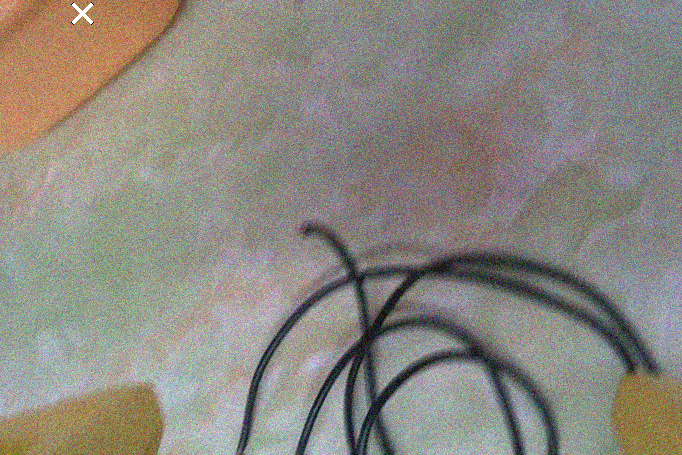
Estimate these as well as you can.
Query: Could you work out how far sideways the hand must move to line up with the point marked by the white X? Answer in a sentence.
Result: The arm's lateral step to align the jaws with the point marked by the white X is 10 cm to the left.
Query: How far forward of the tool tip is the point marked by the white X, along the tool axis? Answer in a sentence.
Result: In the gripper's forward direction, the gap from the tips to the point marked by the white X measures 10 cm.
